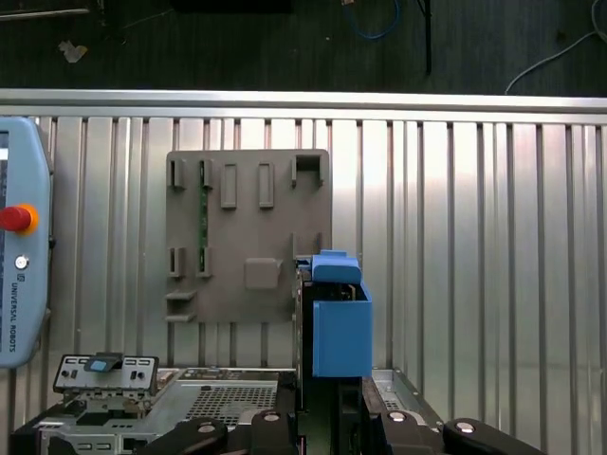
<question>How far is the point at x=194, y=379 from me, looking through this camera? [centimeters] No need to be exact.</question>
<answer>roughly 42 centimeters</answer>
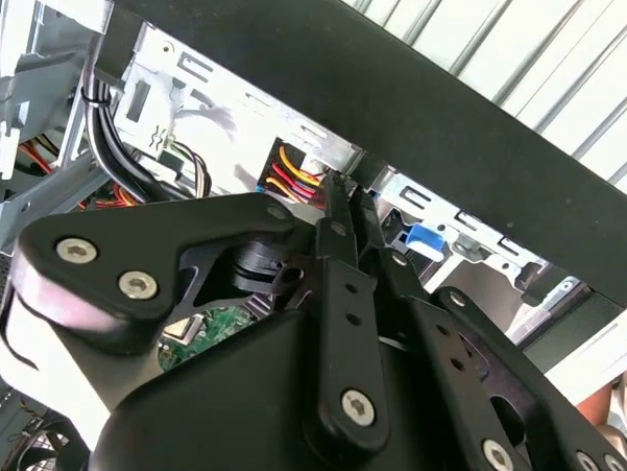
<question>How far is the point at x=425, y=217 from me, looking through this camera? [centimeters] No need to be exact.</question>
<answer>roughly 16 centimeters</answer>
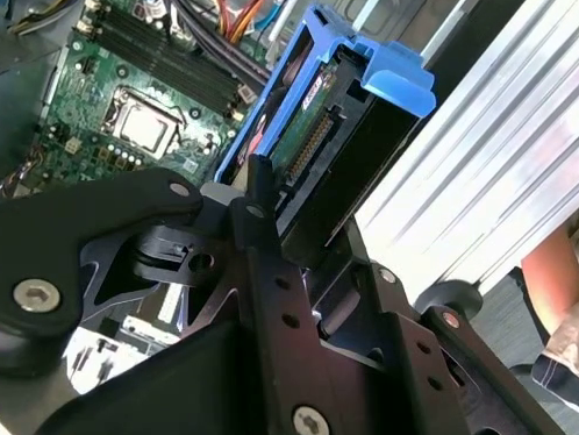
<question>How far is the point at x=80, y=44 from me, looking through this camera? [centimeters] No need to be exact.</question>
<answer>roughly 40 centimeters</answer>
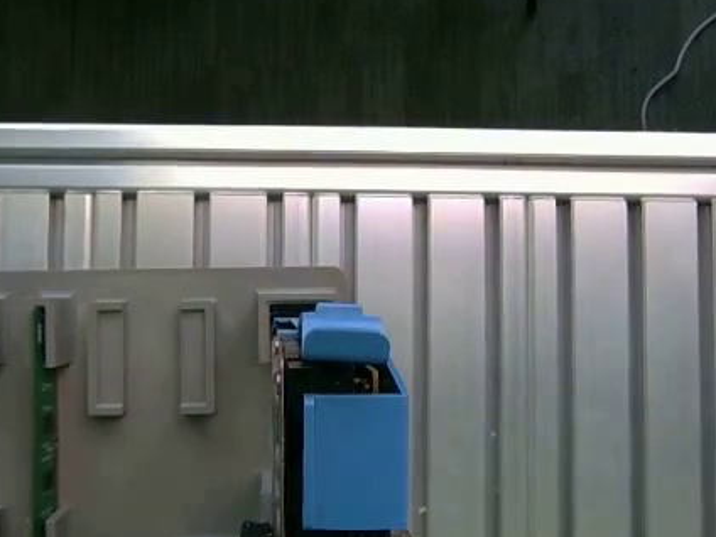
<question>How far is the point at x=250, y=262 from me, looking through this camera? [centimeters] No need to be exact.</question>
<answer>roughly 36 centimeters</answer>
